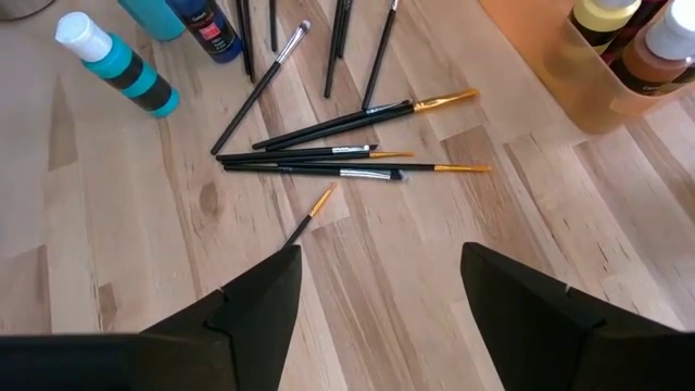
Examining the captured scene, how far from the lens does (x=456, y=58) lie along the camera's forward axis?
0.31 meters

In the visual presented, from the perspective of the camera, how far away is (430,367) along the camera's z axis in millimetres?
242

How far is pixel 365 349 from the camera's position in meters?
0.25

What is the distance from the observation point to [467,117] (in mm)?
289

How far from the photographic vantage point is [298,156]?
29.7 centimetres

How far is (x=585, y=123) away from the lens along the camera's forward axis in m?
0.26

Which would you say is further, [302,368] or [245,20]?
[245,20]

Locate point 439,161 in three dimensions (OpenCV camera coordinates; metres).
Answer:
(0.067, -0.027, 0.282)

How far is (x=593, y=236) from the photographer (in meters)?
0.25

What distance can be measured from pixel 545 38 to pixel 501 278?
0.24 metres

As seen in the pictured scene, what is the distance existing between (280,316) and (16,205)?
0.39 meters

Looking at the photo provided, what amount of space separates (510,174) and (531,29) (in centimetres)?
11.3

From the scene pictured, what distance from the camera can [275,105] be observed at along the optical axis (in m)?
0.32

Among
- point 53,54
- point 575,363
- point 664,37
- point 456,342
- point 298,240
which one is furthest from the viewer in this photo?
point 53,54

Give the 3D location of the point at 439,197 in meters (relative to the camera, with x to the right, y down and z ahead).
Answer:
(0.065, 0.001, 0.274)

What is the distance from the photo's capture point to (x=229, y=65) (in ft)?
1.11

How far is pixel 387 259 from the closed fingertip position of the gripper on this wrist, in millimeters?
161

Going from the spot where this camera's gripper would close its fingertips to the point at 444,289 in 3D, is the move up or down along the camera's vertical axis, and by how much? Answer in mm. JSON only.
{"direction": "down", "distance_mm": 49}

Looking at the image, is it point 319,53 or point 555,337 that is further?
point 319,53

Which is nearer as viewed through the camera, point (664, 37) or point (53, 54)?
point (664, 37)

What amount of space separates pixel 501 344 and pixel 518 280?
18 millimetres

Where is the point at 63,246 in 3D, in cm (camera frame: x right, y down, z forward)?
(-25.9, 4.5, 30.9)

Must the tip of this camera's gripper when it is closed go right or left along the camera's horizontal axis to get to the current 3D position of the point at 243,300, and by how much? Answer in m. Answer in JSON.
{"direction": "left", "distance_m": 0.032}

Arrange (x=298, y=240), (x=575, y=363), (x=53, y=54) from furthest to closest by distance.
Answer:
(x=53, y=54) > (x=298, y=240) > (x=575, y=363)

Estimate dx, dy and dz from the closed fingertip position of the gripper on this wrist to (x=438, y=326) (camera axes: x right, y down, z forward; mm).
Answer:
(48, 74, 139)

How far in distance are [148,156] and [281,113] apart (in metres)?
0.13

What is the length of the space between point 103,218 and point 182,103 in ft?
0.41
